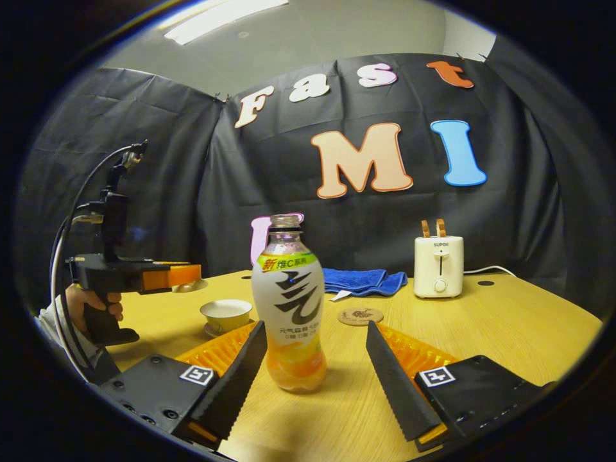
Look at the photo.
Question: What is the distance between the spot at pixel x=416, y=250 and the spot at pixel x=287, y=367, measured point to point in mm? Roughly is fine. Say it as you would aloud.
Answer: Four hundred four millimetres.

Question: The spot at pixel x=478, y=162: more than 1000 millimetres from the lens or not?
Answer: No.

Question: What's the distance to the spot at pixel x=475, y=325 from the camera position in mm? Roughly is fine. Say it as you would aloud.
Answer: Two hundred seventeen millimetres.

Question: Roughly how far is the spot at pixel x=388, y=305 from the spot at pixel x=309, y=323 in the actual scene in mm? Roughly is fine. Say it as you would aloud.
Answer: Three hundred twenty-eight millimetres.

